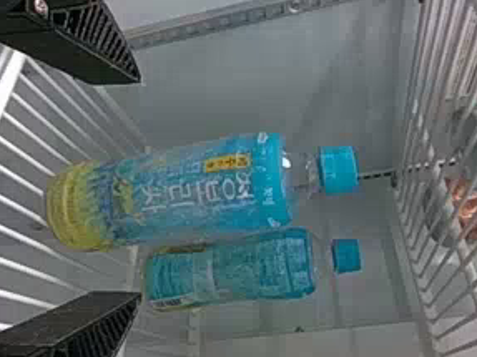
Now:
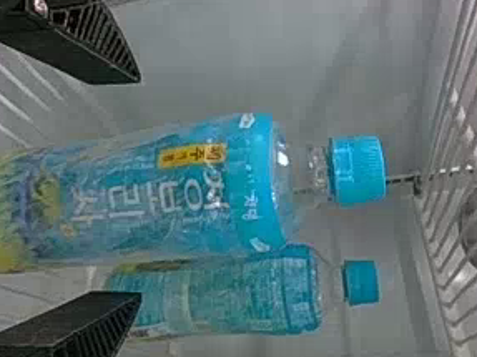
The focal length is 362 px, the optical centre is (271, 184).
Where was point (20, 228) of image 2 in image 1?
[105, 216]
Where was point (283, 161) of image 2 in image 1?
[287, 165]
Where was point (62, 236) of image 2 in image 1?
[134, 221]
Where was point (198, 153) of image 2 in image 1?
[231, 161]
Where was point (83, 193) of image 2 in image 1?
[151, 190]
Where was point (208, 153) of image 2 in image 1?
[238, 161]
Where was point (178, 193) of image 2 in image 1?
[218, 188]
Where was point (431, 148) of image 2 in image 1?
[402, 148]
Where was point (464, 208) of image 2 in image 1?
[425, 196]
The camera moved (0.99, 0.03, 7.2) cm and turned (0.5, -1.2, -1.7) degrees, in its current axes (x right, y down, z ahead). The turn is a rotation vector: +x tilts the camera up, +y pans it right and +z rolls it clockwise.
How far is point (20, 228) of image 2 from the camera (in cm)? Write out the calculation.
Same point in image 1: (105, 216)
Lens distortion: small
With the camera's turn undone = (105, 216) rotated by (-0.5, 1.2, 1.7) degrees = (113, 214)
Parallax in x = 113 - 20 = 93 px
Pixels from centre = 113 - 271 = -158 px
Depth = (focal length × move right - pixels from centre × move ahead) / parallax = (362 × 0.99 - (-158) × 7.2) / 93 = (358.38 - (-1137.6)) / 93 = 1495.98 / 93 = 16.1 cm
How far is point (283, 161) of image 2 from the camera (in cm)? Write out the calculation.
Same point in image 1: (287, 165)
Lens distortion: small
With the camera's turn undone = (287, 165) rotated by (-0.5, 1.2, 1.7) degrees = (295, 169)
Parallax in x = 295 - 283 = 12 px
Pixels from centre = 295 - 271 = 24 px
Depth = (focal length × move right - pixels from centre × move ahead) / parallax = (362 × 0.99 - 24 × 7.2) / 12 = (358.38 - 172.8) / 12 = 185.58 / 12 = 15.5 cm
